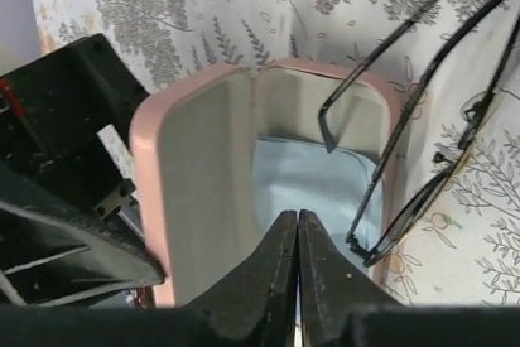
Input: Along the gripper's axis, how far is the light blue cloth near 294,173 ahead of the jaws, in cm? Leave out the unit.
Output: 7.7
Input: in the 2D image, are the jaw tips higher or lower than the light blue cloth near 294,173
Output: lower
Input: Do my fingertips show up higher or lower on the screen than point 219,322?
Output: higher
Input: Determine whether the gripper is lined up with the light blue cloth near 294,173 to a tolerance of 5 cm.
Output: nope
